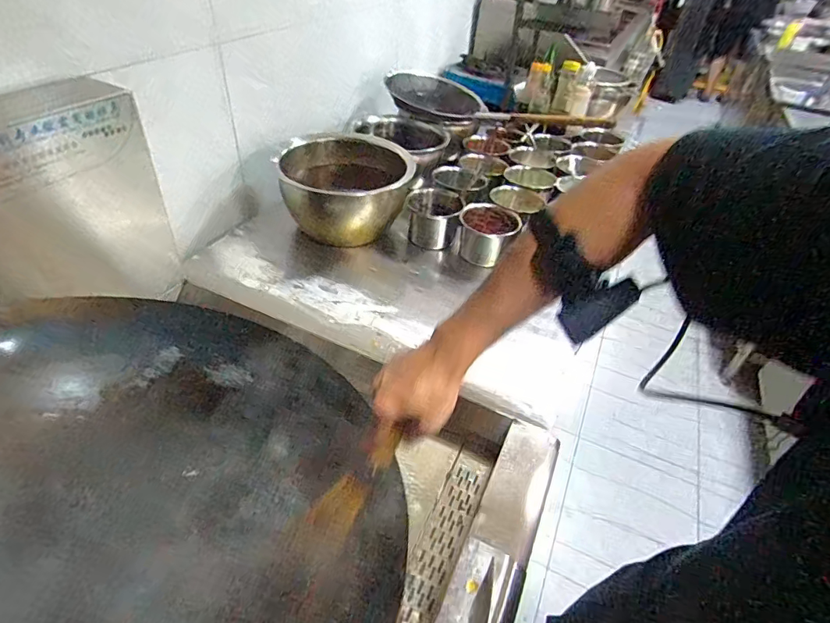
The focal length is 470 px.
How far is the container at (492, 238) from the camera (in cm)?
107.8
